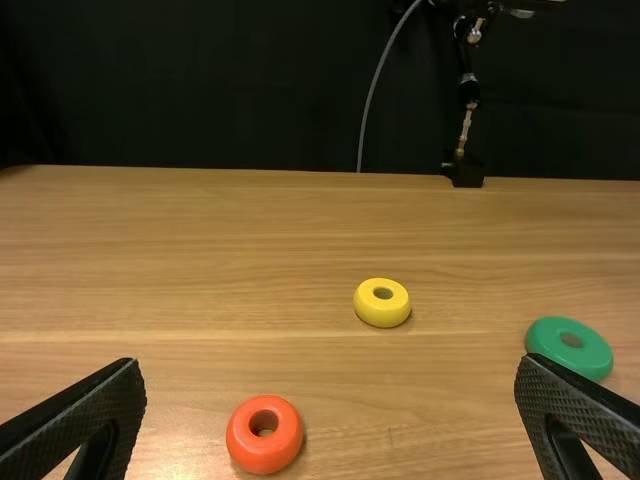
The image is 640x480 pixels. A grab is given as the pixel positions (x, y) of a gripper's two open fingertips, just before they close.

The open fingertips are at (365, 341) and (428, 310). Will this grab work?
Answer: No

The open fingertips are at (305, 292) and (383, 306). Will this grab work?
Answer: No

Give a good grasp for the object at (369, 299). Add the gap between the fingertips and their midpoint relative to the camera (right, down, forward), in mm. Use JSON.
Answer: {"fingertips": [[340, 300], [421, 316]], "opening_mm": 69, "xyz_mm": [48, 60, 332]}

